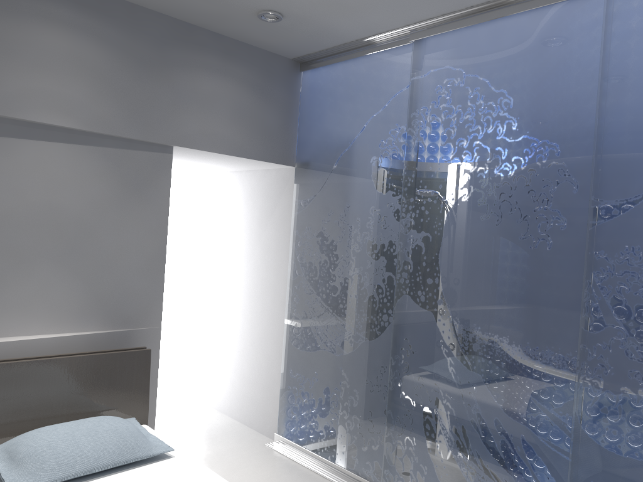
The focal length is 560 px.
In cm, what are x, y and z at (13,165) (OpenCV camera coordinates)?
(-155, -38, 280)

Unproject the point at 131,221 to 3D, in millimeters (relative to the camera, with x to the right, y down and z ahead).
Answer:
(-1100, -115, 3226)

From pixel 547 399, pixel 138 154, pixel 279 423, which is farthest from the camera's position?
pixel 279 423

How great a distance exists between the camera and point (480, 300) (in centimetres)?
281

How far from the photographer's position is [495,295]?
108 inches

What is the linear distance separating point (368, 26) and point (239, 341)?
2.56 meters

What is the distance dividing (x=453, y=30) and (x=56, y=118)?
84.2 inches

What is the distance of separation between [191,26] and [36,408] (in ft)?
7.54

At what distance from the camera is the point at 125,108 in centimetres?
312

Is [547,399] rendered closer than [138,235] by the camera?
Yes

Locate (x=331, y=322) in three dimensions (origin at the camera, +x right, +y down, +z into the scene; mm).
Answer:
(68, 535, 3636)

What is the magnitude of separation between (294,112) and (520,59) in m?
1.72

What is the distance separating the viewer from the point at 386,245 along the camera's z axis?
10.9 feet

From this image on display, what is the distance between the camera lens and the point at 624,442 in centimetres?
226

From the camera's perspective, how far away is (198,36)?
3.41m

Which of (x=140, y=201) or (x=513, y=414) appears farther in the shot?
(x=140, y=201)

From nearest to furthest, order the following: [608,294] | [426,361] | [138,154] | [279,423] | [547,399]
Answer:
[608,294] → [547,399] → [426,361] → [138,154] → [279,423]

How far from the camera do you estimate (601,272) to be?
236 cm

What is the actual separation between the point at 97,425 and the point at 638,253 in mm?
2473

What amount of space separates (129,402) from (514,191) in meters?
2.30

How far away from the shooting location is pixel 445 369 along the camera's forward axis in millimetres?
2944

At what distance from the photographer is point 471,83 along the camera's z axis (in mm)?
2900

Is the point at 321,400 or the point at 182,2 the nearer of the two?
the point at 182,2
